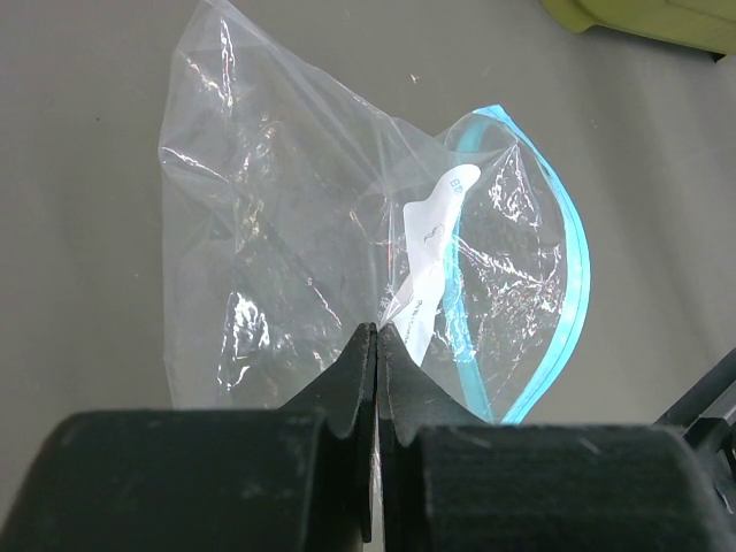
Please report the distance between the lens and the surface at [336, 199]. Use inches.
9.9
Please report the distance between the lens and the surface at [547, 135]. Use inches.
13.9
Please report the distance between the lens and the surface at [100, 342]. Use inches.
7.6
Please report the distance between the lens and the surface at [10, 424]. Use inches.
6.9
Please report the distance between the lens and the surface at [43, 372]. Use inches.
7.2
Please report the distance between the lens and the surface at [352, 414]. Use inches.
3.0
how far between the surface at [547, 135] and the surface at [336, 199]
Use inches.
7.9
